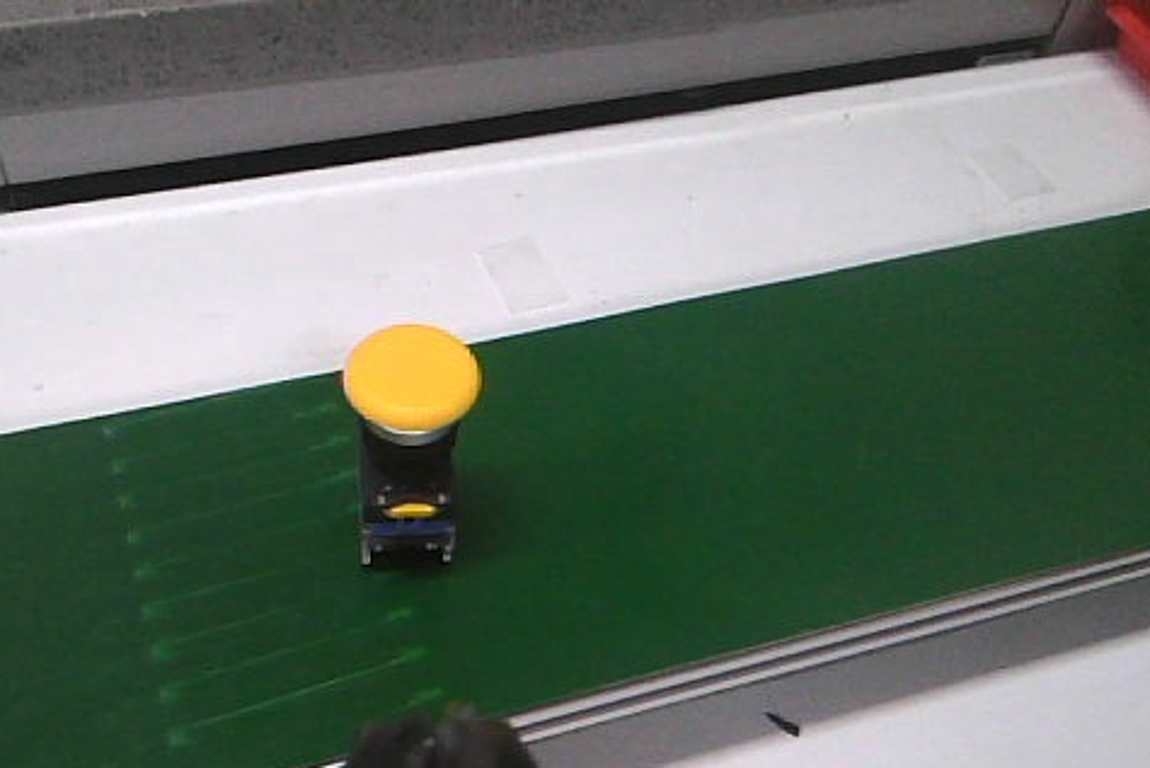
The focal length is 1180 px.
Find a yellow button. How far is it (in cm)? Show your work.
Location: (412, 376)
Edges: (345, 379), (480, 379)
Size in the image = 480 − 345 = 135 px
Physical size ≈ 3.6 cm
Distance = focal length × physical size ÷ size in the image = 1180 × 3.6 ÷ 135 = 31.5 cm
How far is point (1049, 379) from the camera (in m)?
0.44
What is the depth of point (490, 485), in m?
0.40
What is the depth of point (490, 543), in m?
0.39
